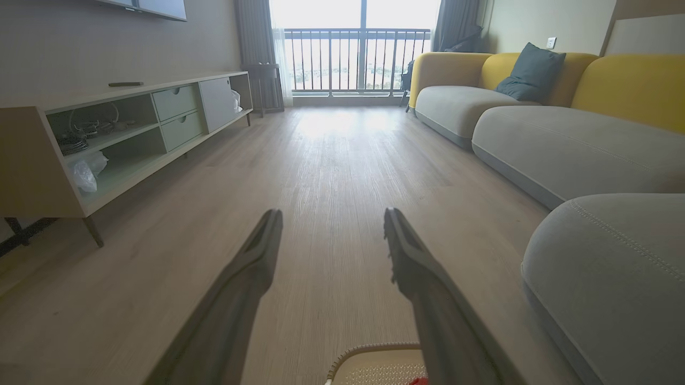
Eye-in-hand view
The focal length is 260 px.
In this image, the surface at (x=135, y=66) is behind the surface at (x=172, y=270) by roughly 0.6 meters.
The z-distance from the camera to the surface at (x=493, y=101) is 1.6 meters.
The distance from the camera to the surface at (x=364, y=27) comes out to 3.3 meters.
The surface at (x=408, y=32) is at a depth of 3.3 meters.
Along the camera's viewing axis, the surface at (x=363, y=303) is 0.7 meters out.
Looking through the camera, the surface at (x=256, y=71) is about 2.8 meters away.
